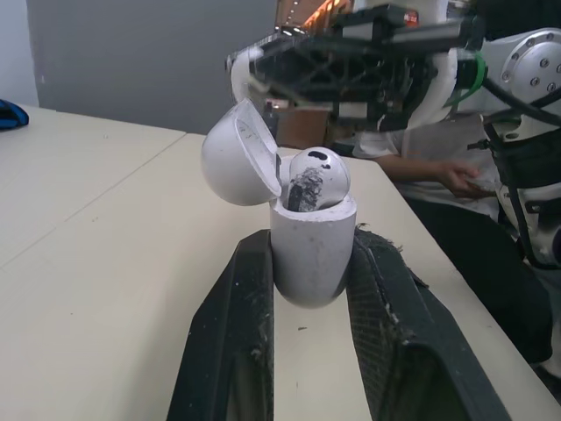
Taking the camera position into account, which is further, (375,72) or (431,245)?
(431,245)

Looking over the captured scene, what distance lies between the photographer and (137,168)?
49.4 cm

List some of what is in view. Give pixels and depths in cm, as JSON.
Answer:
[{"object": "case", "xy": [311, 264], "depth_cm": 7.8}]

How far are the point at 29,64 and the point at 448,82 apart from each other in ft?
2.95

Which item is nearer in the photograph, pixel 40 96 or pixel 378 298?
pixel 378 298

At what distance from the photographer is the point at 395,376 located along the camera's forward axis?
0.203 ft

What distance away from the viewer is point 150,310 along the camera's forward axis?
0.830 ft

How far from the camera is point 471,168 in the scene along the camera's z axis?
35.75 inches

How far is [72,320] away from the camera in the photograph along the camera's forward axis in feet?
0.76

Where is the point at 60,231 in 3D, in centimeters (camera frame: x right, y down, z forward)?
(-20.8, 1.9, 32.4)

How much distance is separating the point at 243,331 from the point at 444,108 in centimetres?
18.3

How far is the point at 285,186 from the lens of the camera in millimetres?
82

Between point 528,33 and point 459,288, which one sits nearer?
point 528,33

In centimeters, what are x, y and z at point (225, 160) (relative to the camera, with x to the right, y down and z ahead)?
(-1.3, -1.1, 7.8)

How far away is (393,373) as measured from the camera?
6.2 cm

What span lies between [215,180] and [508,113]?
0.24 meters

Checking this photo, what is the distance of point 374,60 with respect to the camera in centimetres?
15.4

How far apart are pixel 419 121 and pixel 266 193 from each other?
0.431 feet
